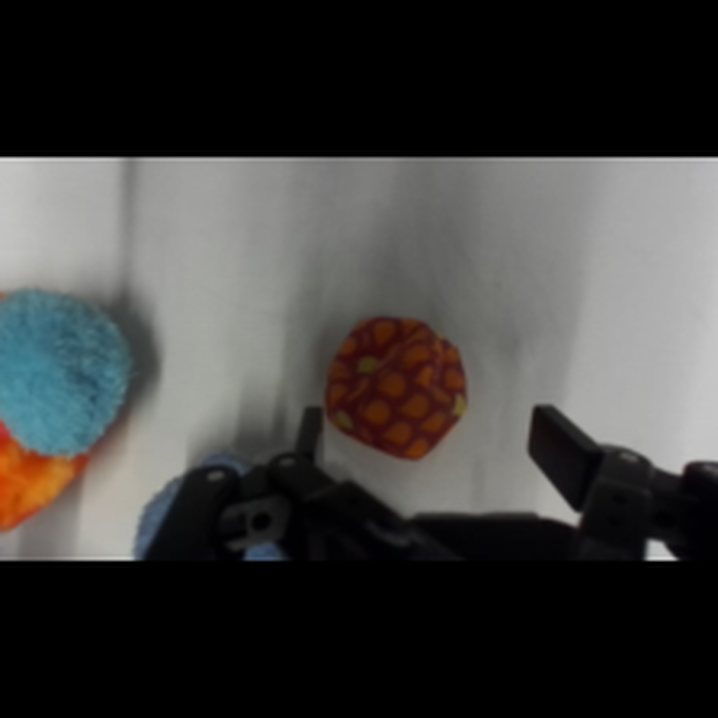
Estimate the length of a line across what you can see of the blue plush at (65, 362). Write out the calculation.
True size ≈ 6.6 cm
Edges: (65, 296), (65, 453)
Apparent size = 453 - 296 = 157 px
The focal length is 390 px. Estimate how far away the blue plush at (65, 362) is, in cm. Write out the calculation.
Distance = focal length * true size / apparent size = 390 * 6.6 / 157 = 16.4 cm
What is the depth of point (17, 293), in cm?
16.3
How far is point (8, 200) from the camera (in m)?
0.20
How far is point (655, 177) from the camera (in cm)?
21.3
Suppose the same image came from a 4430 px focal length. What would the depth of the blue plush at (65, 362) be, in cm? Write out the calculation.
Distance = focal length * true size / apparent size = 4430 * 6.6 / 157 = 186.2 cm
